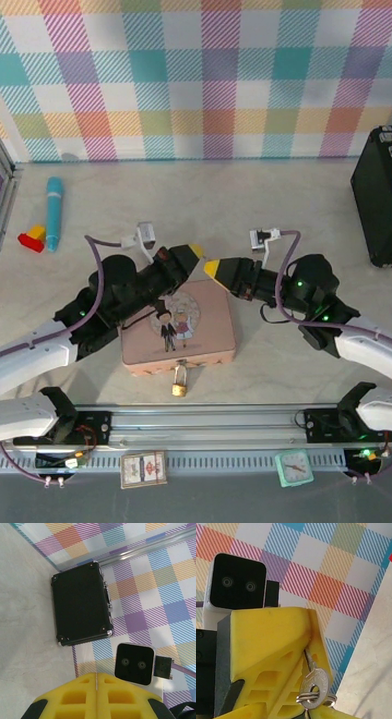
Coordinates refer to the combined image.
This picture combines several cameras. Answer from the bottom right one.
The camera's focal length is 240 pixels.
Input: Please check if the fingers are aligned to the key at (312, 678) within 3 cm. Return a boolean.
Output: true
